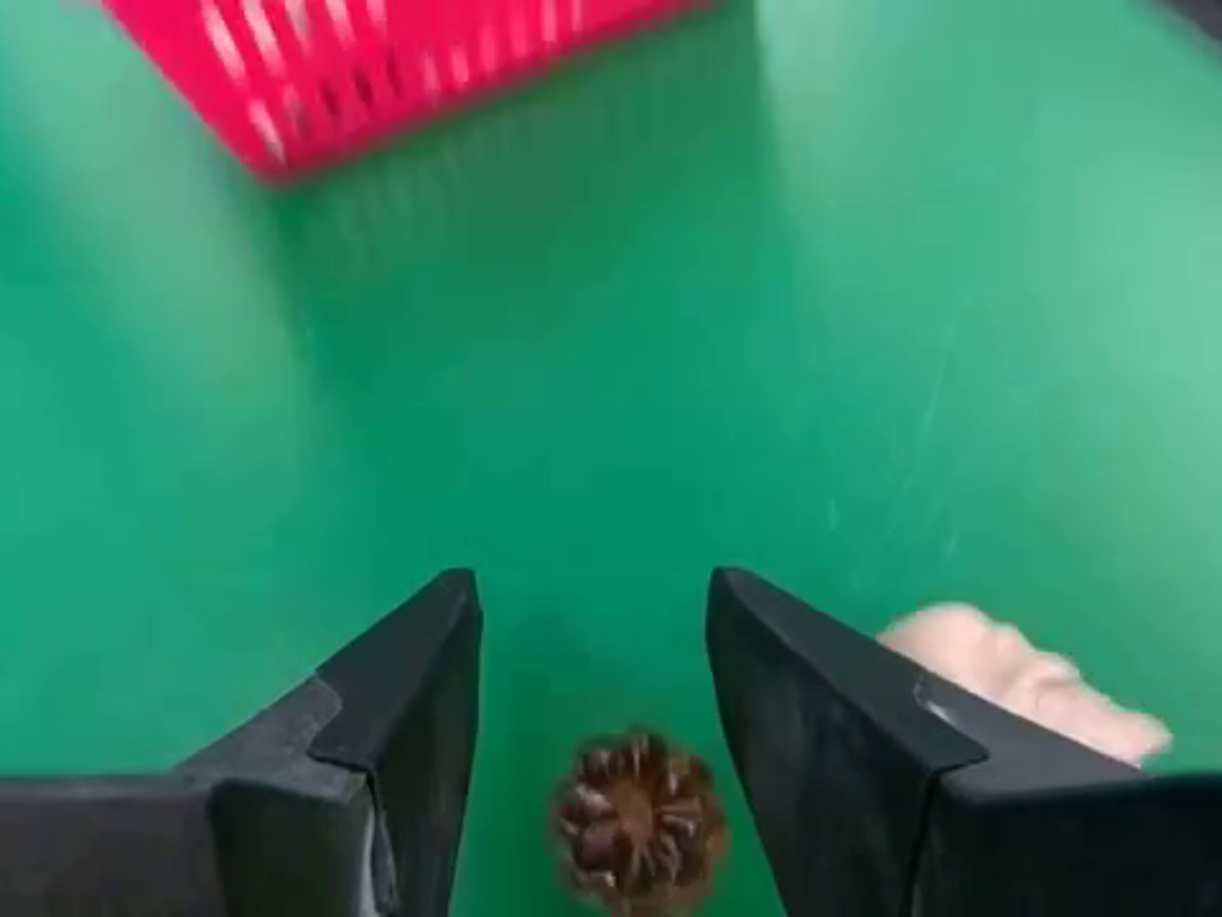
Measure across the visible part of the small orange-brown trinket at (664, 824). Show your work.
Actual size: about 2.3 cm
Opposite edges: (551, 824), (726, 824)
Apparent size = 726 - 551 = 175 px
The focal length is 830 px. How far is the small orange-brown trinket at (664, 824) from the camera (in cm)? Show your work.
Distance from the camera = focal length * actual size / apparent size = 830 * 2.3 / 175 = 10.9 cm
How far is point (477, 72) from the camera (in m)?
0.17
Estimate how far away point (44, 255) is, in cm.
17.8
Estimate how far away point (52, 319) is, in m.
0.17
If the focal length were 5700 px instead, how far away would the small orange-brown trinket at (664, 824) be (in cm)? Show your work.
Distance from the camera = focal length * actual size / apparent size = 5700 * 2.3 / 175 = 74.9 cm
